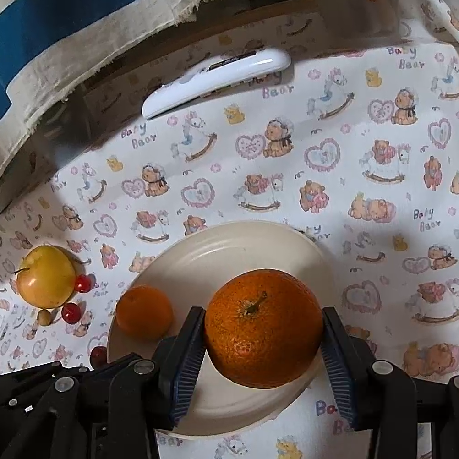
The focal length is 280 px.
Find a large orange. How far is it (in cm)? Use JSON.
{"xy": [264, 325], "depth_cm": 9.6}
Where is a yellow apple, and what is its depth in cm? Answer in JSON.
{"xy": [45, 275], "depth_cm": 27.8}
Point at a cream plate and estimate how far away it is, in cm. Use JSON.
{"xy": [200, 263], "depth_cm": 26.9}
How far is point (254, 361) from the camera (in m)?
0.095
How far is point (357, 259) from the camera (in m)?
0.231
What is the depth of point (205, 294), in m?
0.243
